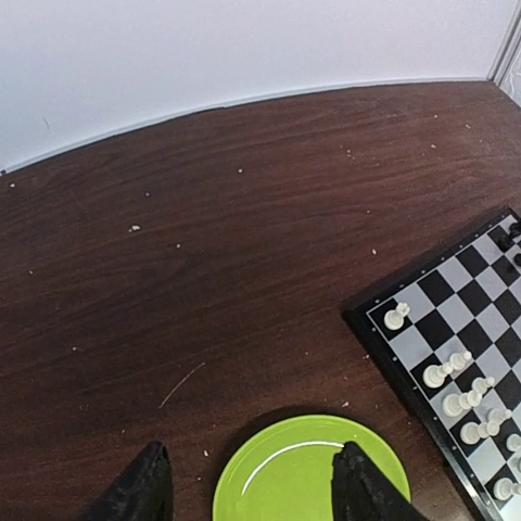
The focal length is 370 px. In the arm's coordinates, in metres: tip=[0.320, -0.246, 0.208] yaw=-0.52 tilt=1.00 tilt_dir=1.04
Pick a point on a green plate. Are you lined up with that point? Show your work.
Green plate: at (276, 478)
Spot straight below the gripper: (247, 472)
Offset right in the image ≈ 0.022 m
Offset up in the image ≈ -0.005 m
Image right, in the arm's axes = (cos(yaw), sin(yaw)) = (cos(-0.52), sin(-0.52)) = (0.868, -0.497)
Image up, in the arm's axes = (-sin(yaw), cos(yaw)) = (0.497, 0.868)
Move = offset right × image right + offset up × image up = 0.022 × (0.868, -0.497) + (-0.005) × (0.497, 0.868) = (0.017, -0.015) m
New position = tip + move = (0.320, -0.246) + (0.017, -0.015) = (0.337, -0.261) m
Length of the move = √(0.017² + (-0.015)²) = 0.023 m
Lined up (within 0.02 m)? 0.023 ≥ 0.02, so no
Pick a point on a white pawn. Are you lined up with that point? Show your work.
White pawn: at (394, 319)
Spot straight below the gripper: (247, 472)
Offset right in the image ≈ 0.127 m
Offset up in the image ≈ 0.122 m
Image right, in the arm's axes = (cos(yaw), sin(yaw)) = (cos(-0.52), sin(-0.52)) = (0.868, -0.497)
Image up, in the arm's axes = (-sin(yaw), cos(yaw)) = (0.497, 0.868)
Move = offset right × image right + offset up × image up = 0.127 × (0.868, -0.497) + 0.122 × (0.497, 0.868) = (0.171, 0.043) m
New position = tip + move = (0.320, -0.246) + (0.171, 0.043) = (0.491, -0.203) m
Length of the move = √(0.171² + 0.043²) = 0.176 m
Lined up (within 0.02 m)? 0.176 ≥ 0.02, so no
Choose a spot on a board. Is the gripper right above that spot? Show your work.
Board: at (473, 301)
Spot straight below the gripper: (247, 472)
Offset right in the image ≈ 0.222 m
Offset up in the image ≈ 0.141 m
Image right, in the arm's axes = (cos(yaw), sin(yaw)) = (cos(-0.52), sin(-0.52)) = (0.868, -0.497)
Image up, in the arm's axes = (-sin(yaw), cos(yaw)) = (0.497, 0.868)
Move = offset right × image right + offset up × image up = 0.222 × (0.868, -0.497) + 0.141 × (0.497, 0.868) = (0.263, 0.012) m
New position = tip + move = (0.320, -0.246) + (0.263, 0.012) = (0.583, -0.234) m
Length of the move = √(0.263² + 0.012²) = 0.263 m
Lined up (within 0.02 m)? 0.263 ≥ 0.02, so no
